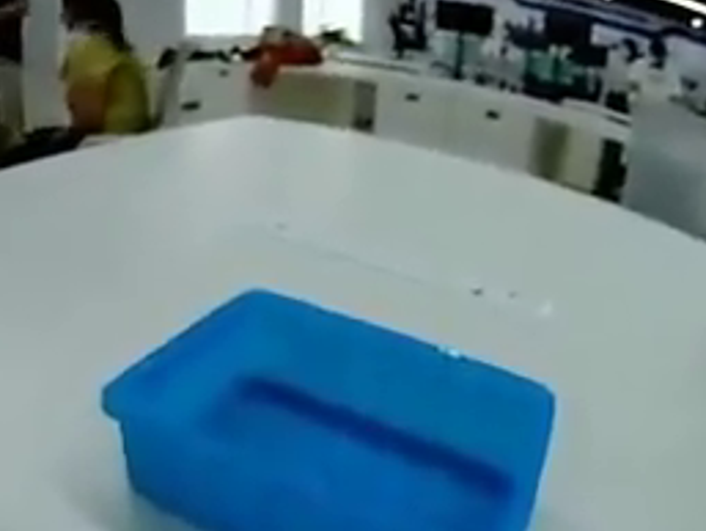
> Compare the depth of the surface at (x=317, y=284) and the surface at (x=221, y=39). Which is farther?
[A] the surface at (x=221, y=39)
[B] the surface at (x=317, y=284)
[A]
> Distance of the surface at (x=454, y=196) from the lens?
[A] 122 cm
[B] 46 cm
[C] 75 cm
[C]
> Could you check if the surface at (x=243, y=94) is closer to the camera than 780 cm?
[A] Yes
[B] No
[A]
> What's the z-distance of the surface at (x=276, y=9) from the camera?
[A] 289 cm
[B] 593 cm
[B]
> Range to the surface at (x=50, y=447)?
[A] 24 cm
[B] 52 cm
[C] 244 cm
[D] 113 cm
[A]
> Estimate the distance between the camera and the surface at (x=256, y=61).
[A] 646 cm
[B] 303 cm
[B]
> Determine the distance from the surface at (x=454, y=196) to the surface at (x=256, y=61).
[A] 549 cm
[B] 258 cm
[B]
